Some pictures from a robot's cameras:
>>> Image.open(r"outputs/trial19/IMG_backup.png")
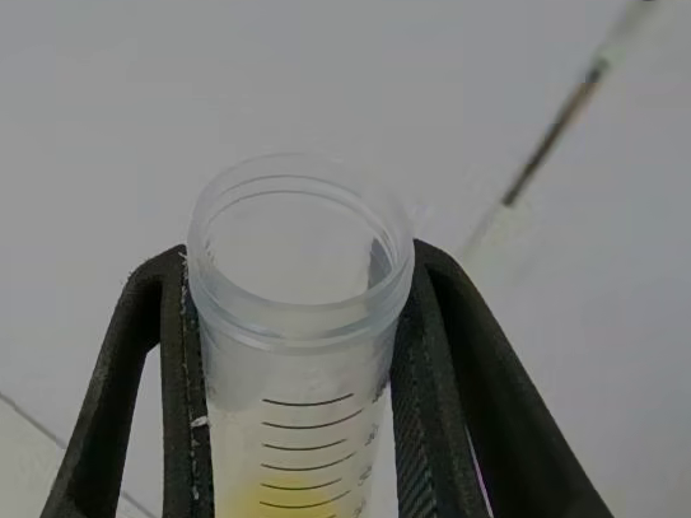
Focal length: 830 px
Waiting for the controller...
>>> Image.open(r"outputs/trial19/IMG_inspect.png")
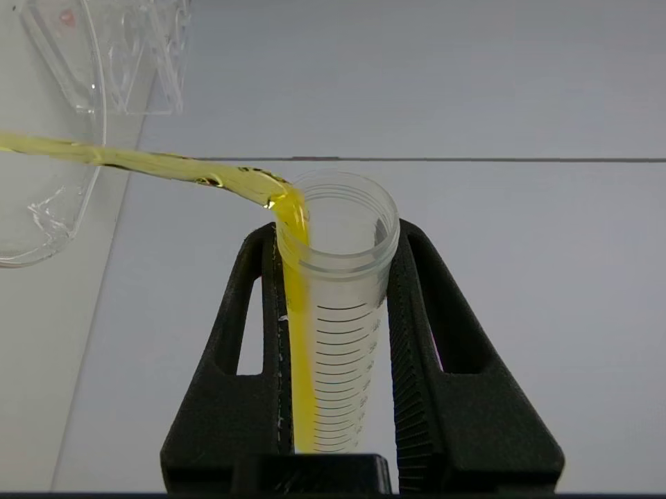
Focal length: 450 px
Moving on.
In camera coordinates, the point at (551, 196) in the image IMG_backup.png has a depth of 0.312 metres.
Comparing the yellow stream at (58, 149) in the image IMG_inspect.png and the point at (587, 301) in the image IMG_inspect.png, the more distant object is the point at (587, 301) in the image IMG_inspect.png.
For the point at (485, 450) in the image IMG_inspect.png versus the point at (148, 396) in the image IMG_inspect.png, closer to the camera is the point at (485, 450) in the image IMG_inspect.png.
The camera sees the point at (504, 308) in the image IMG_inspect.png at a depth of 0.358 metres.
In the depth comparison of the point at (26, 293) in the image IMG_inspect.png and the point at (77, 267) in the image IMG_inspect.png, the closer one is the point at (26, 293) in the image IMG_inspect.png.
